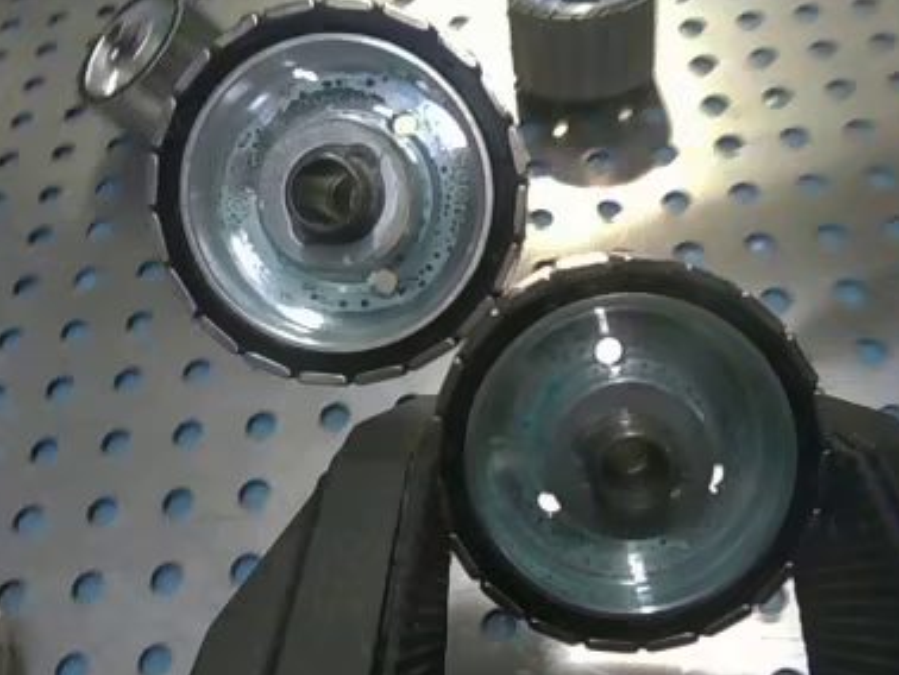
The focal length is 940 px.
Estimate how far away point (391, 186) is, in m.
0.096
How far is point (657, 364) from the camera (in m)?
0.091
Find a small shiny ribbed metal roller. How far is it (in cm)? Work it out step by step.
Position in the image: (579, 10)
Opposite edges: (512, 29), (652, 29)
Span in the image = 652 - 512 = 140 px
Real span: about 3.2 cm
Depth = focal length * real span / span in the image = 940 * 3.2 / 140 = 21.5 cm
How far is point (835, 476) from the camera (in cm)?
9.0
